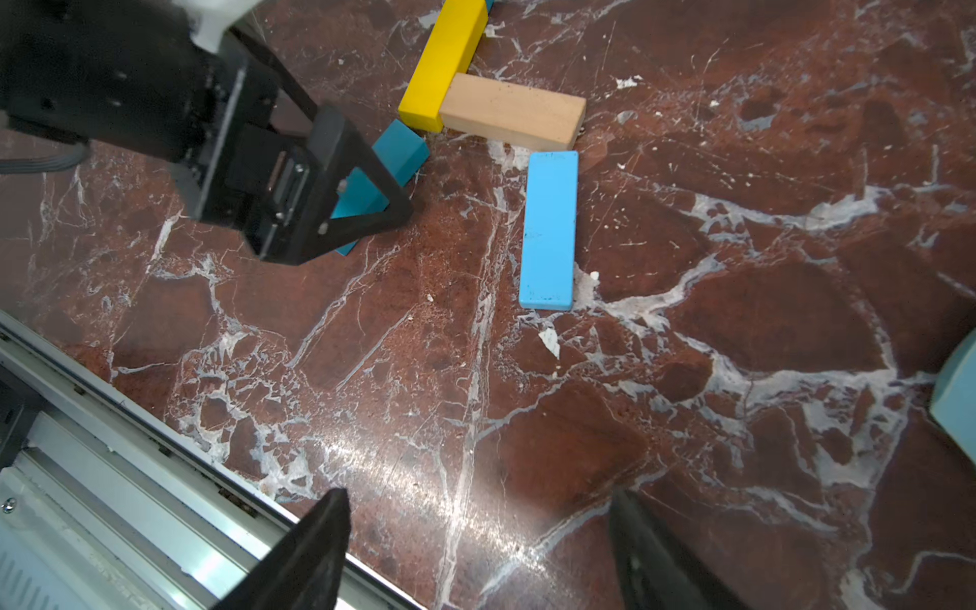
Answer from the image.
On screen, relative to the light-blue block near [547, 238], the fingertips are lower.
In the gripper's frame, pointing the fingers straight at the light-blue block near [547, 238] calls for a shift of 3.8cm to the right and 3.3cm up.
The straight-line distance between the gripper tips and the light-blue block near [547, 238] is 13.7cm.
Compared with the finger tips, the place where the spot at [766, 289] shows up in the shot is higher.
